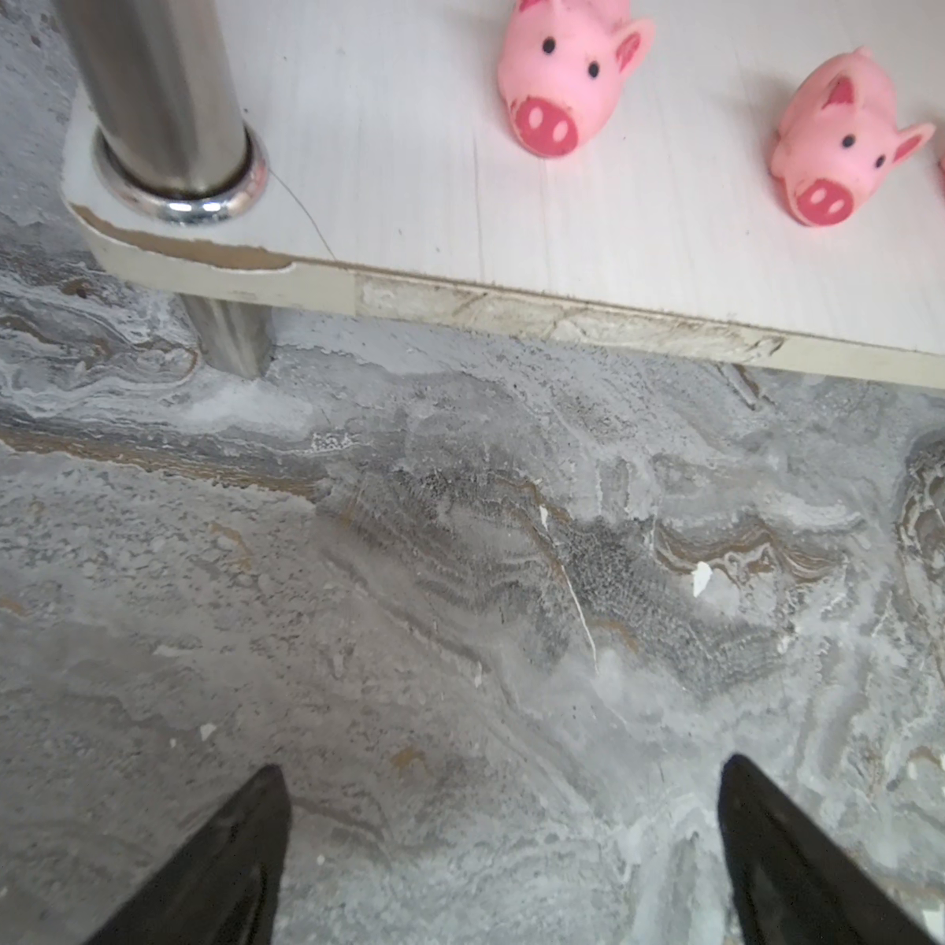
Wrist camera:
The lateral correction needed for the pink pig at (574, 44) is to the right.
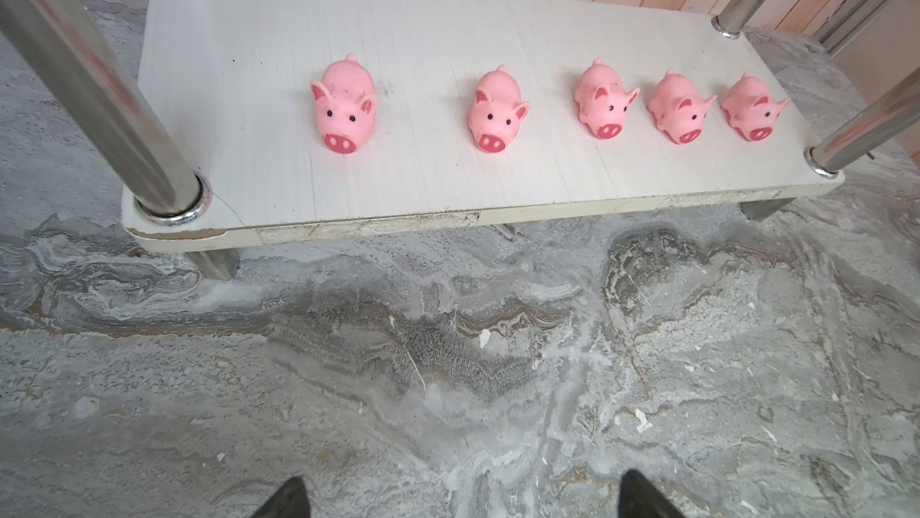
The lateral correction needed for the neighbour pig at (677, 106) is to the right.
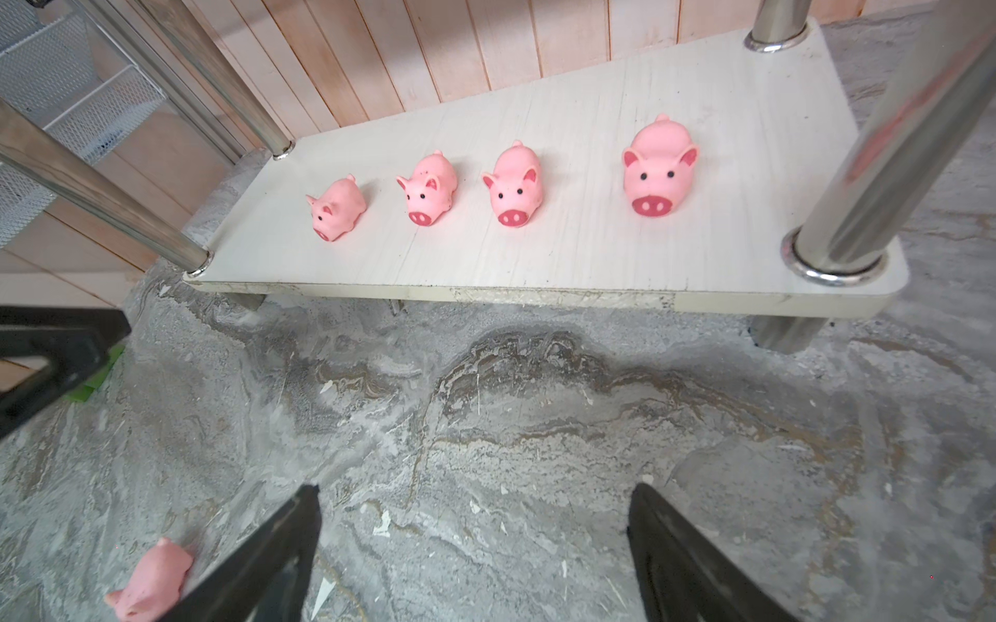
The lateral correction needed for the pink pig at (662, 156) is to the right.
